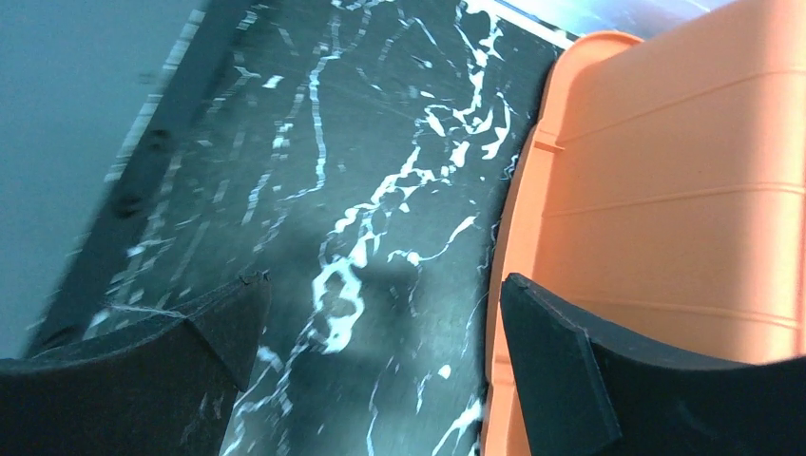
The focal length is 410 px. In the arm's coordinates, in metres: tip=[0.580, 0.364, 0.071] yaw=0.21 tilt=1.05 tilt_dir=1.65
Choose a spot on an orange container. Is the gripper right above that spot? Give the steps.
Orange container: pixel (653, 230)
Going straight down, the gripper lands at: (362, 286)
Offset right in the picture ≈ 0.104 m
Offset up in the picture ≈ 0.019 m
Picture right, in the arm's axes = (cos(yaw), sin(yaw)) = (cos(0.21), sin(0.21)) = (0.978, 0.208)
Picture up, in the arm's axes = (-sin(yaw), cos(yaw)) = (-0.208, 0.978)
Move = offset right × picture right + offset up × picture up = 0.104 × (0.978, 0.208) + 0.019 × (-0.208, 0.978) = (0.098, 0.040) m
Target = tip + move = (0.580, 0.364) + (0.098, 0.040) = (0.678, 0.404) m
Distance to move = √(0.098² + 0.040²) = 0.106 m
Lined up (within 0.02 m)? 0.106 ≥ 0.02, so no
